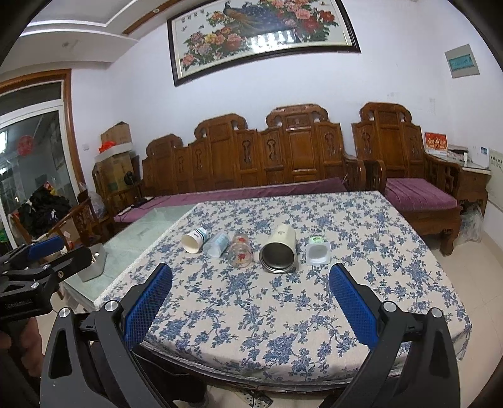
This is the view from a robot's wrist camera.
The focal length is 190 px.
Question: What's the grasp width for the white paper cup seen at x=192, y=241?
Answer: 6.3 centimetres

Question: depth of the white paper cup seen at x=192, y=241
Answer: 60.6 centimetres

